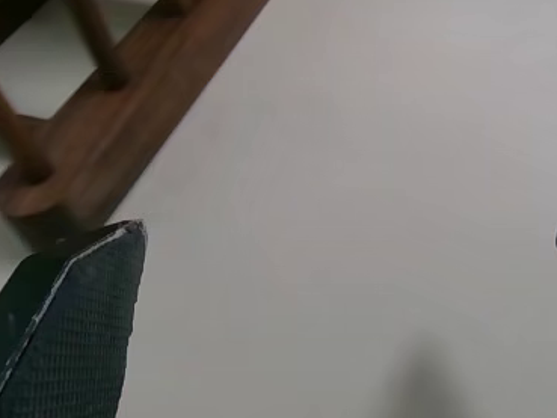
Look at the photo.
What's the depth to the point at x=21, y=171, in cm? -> The point at x=21, y=171 sits about 14.7 cm away.
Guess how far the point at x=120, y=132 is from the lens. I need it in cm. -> Roughly 16.0 cm.
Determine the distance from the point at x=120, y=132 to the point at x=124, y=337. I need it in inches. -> 3.2 in
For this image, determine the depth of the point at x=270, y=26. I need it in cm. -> Around 21.1 cm.
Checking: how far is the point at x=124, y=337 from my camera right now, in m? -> Close to 0.093 m.
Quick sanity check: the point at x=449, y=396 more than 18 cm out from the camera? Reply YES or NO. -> NO
